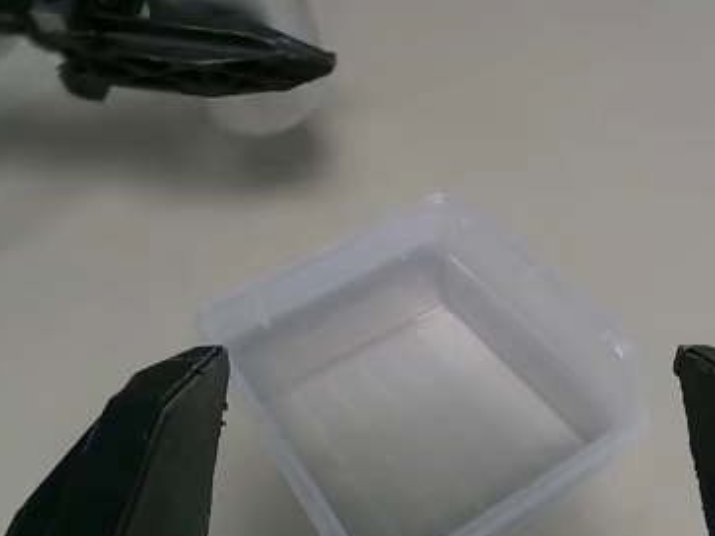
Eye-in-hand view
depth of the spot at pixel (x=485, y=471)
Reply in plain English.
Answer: I'd say 244 mm.
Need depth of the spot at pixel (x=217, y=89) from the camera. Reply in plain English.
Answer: Close to 303 mm.
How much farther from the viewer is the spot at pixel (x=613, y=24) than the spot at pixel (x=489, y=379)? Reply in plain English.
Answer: Approximately 174 mm.
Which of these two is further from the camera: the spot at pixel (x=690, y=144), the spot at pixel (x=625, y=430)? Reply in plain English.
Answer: The spot at pixel (x=690, y=144) is the more distant one.
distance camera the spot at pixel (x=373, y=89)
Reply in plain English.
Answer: It's 433 mm away.
